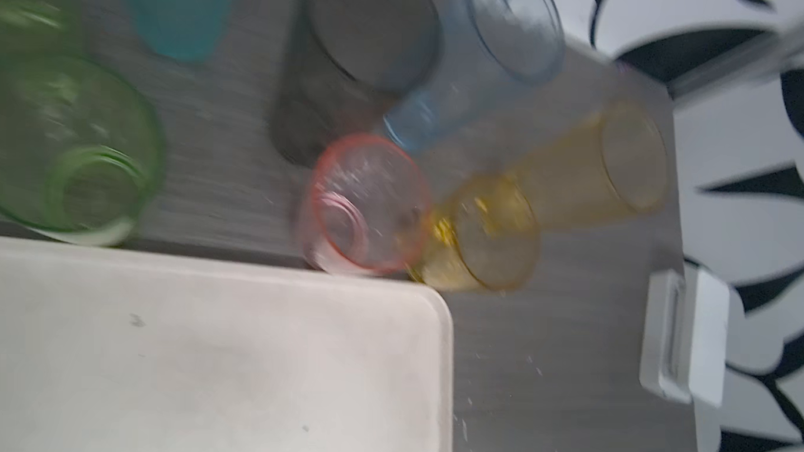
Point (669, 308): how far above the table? about 1.4 inches
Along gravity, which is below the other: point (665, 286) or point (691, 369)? point (665, 286)
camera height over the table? about 12.0 inches
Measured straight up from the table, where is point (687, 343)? about 2.2 inches
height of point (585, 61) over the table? about 0.0 inches
